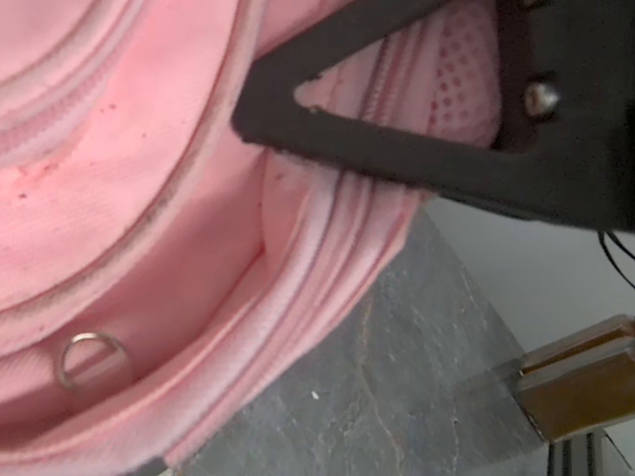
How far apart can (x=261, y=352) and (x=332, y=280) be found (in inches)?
0.97

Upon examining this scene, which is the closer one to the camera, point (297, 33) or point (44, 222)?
point (44, 222)

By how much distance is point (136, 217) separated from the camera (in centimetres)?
11.1

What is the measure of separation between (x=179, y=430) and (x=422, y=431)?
28.8cm

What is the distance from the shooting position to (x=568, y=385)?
52.0 cm

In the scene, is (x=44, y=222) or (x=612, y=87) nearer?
(x=44, y=222)

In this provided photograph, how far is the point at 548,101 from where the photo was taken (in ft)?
0.451

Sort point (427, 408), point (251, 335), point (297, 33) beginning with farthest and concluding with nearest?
point (427, 408), point (297, 33), point (251, 335)

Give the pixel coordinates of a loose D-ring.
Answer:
(94, 362)

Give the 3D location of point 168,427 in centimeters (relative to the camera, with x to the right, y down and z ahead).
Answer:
(-2.6, 3.1, 10.1)

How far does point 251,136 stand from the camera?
5.14 inches

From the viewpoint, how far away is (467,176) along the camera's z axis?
13.6 cm

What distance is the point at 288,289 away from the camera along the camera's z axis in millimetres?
125

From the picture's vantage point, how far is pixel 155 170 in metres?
0.114

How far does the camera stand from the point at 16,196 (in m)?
0.092

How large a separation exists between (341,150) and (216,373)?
0.052 metres

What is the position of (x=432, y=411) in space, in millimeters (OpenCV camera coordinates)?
(61, 97, 397)
